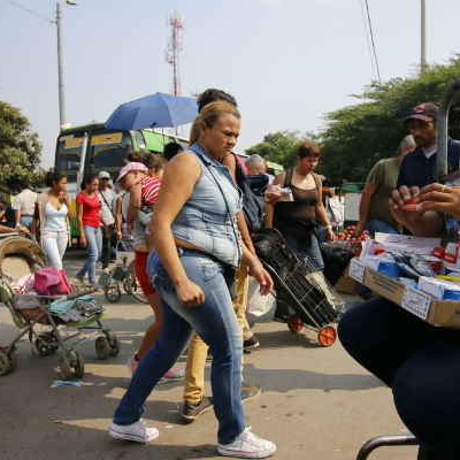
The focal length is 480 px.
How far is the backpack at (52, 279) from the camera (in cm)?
419.9
